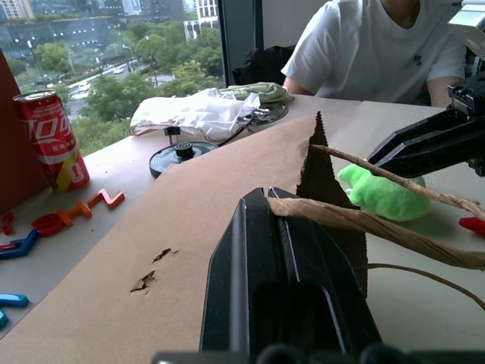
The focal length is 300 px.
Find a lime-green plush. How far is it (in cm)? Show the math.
Position in the image: (380, 196)
Endpoints: (339, 178), (422, 215)
Size in the image = sqrt((422 - 339)^2 + (215 - 178)^2) = 91 px
Physical size: about 9.7 cm
Depth = focal length * physical size / size in the image = 300 * 9.7 / 91 = 32.0 cm
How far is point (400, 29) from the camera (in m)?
0.801
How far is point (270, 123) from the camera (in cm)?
61.8
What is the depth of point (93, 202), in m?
0.410
